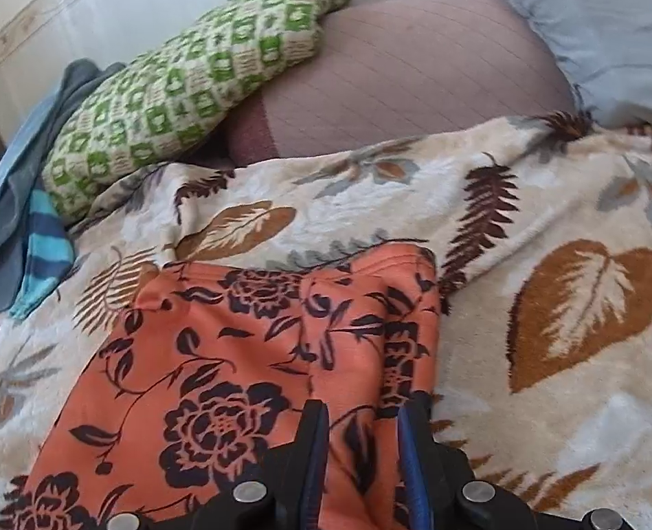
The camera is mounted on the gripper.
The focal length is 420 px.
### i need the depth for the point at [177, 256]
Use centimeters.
I'd say 46.8 cm.

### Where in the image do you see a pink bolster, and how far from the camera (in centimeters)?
[407, 68], 55.1 cm

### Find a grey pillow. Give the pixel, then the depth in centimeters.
[613, 14], 35.6 cm

